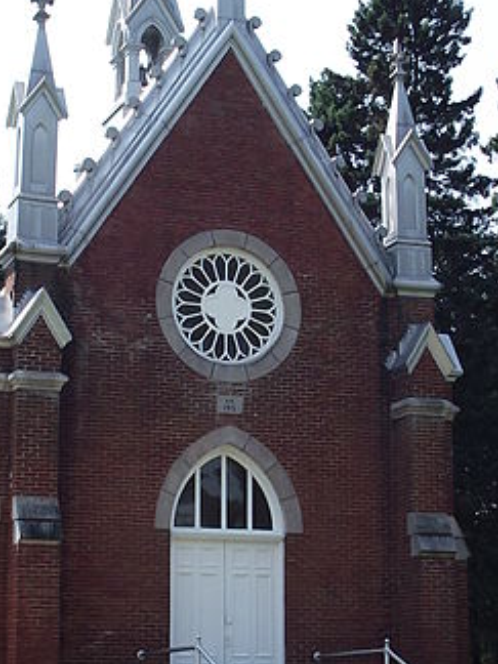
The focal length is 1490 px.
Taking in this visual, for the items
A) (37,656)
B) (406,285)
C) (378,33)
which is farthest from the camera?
(378,33)

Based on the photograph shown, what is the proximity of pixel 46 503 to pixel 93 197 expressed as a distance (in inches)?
189

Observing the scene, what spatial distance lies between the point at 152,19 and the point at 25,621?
13.8 m

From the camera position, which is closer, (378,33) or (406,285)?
(406,285)

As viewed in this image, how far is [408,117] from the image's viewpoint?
83.3 feet

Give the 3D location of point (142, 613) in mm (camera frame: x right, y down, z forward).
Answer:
(-1556, 4116, 21709)

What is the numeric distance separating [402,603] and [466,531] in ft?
54.7

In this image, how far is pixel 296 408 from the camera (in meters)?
23.3

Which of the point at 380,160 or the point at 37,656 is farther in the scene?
the point at 380,160

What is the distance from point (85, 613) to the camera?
21313 millimetres

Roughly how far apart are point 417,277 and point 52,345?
6448 millimetres

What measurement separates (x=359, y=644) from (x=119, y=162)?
8.28 metres

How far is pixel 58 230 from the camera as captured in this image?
2216 cm

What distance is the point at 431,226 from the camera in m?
42.7

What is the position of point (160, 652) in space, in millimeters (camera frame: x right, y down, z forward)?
(-1279, 4658, 21577)

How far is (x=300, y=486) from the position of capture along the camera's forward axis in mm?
23055

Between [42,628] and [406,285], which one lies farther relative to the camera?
[406,285]

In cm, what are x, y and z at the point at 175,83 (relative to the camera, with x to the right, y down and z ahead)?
(-117, -393, 2371)

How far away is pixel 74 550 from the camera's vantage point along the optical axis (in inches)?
842

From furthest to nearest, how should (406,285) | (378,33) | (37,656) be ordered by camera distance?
(378,33) → (406,285) → (37,656)

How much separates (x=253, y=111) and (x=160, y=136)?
1723 mm

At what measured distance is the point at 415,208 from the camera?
24.8 m

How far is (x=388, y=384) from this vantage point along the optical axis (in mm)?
23902
